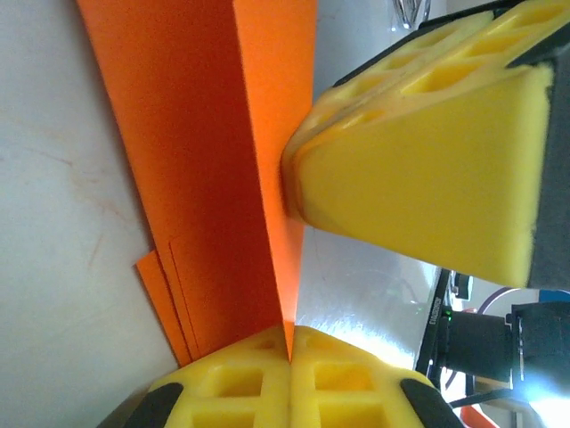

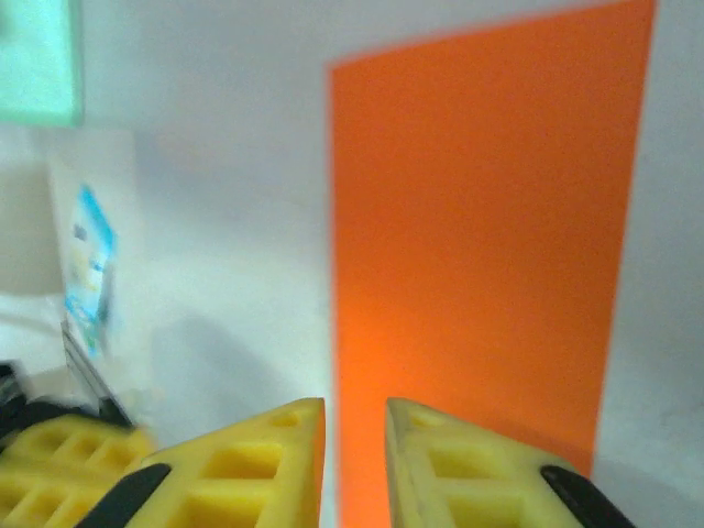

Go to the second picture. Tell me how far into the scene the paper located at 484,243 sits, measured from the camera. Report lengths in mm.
About 123 millimeters from the camera.
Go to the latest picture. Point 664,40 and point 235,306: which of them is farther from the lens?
I think point 235,306.
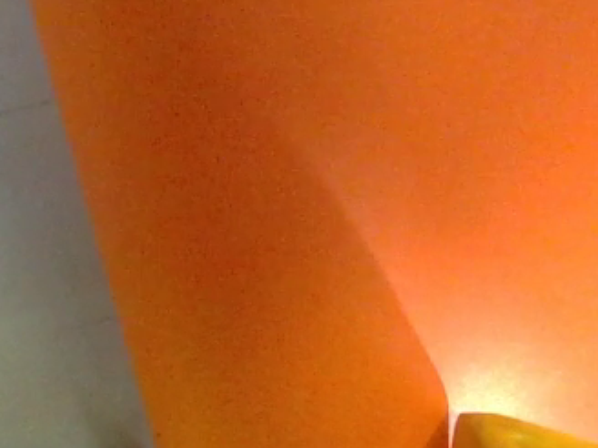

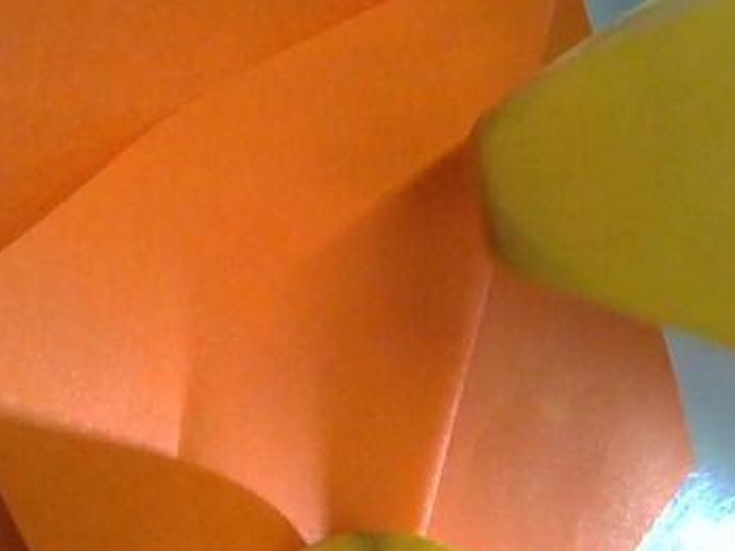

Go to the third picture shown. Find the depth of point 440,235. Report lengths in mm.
About 83 millimeters.
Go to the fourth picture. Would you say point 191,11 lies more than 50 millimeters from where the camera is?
Yes
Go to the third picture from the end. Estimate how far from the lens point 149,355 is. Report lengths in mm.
Close to 378 millimeters.
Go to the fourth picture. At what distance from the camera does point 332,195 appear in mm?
I'd estimate 87 millimeters.
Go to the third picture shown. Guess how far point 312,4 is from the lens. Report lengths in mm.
About 67 millimeters.
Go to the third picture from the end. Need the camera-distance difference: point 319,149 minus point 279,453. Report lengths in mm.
Point 319,149 is farther by 98 millimeters.
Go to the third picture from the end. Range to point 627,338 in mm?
Approximately 100 millimeters.
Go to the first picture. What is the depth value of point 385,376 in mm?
I'd say 65 millimeters.
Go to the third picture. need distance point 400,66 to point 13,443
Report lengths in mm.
Around 59 millimeters, point to point.
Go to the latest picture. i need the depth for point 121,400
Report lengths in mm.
72 millimeters.
